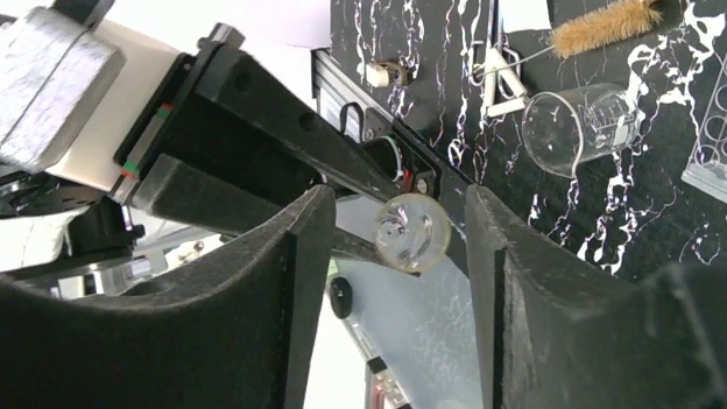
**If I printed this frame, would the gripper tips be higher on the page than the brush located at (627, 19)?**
No.

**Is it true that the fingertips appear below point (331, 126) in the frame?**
Yes.

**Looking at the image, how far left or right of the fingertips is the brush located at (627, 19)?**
It comes to 14.9 centimetres to the right.

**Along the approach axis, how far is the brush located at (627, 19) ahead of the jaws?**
Estimated 19.5 centimetres.

